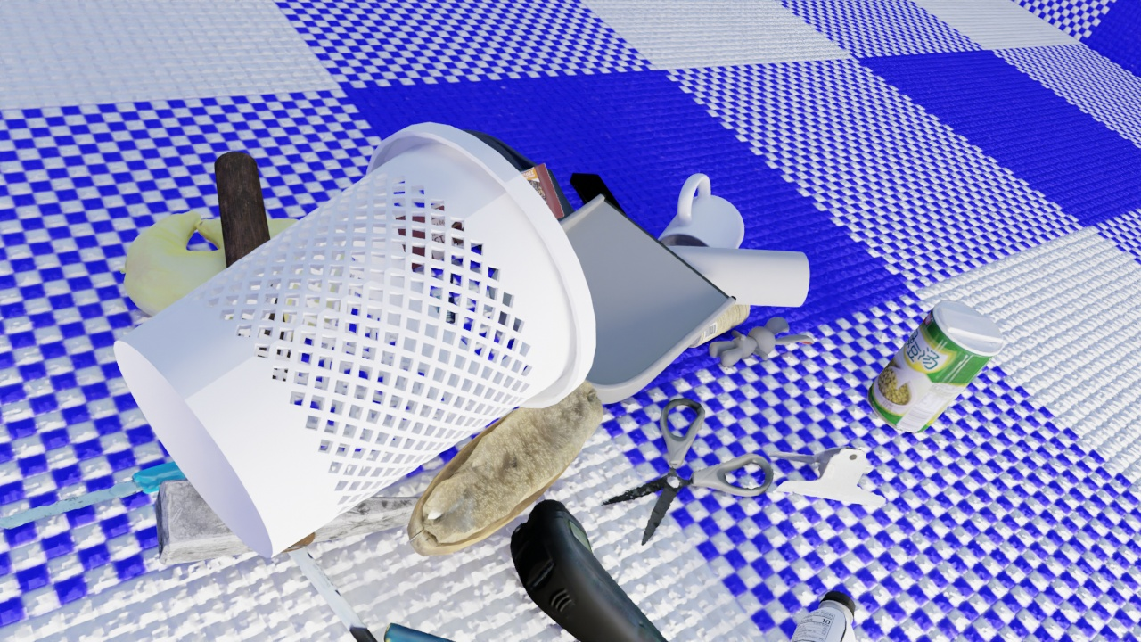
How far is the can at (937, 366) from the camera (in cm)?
76.8
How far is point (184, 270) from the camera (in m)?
0.602
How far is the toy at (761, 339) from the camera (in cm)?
79.6
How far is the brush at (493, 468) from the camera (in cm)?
55.3
